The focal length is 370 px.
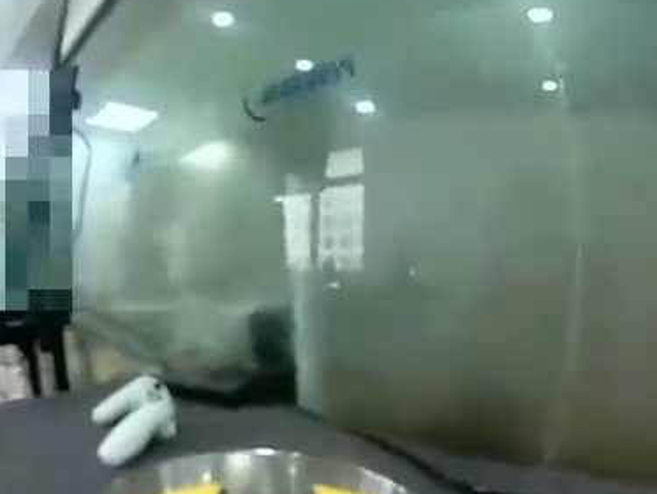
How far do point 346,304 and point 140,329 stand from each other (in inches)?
26.83

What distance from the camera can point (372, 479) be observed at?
20.4cm

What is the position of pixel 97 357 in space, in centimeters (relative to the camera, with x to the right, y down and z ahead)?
(-79.3, 35.9, 105.6)

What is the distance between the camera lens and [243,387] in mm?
578

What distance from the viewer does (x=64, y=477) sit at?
0.858 feet

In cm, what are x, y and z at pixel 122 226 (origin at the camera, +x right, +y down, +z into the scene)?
(-62.0, -8.3, 100.9)

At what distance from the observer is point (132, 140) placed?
3.174ft

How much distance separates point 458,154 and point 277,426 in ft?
1.435

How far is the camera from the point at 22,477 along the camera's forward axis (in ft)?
0.776

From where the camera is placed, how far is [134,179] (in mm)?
952

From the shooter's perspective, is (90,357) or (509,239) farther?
(90,357)

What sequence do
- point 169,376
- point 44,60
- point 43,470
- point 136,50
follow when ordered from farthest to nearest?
point 136,50 > point 169,376 > point 44,60 > point 43,470

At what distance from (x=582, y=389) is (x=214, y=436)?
1.535 ft

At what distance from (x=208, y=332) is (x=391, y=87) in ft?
1.963

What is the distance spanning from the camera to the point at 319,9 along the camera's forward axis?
22.41 inches

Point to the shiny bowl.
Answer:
(261, 482)

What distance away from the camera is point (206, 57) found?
75.5 cm

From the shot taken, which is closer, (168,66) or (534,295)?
(534,295)
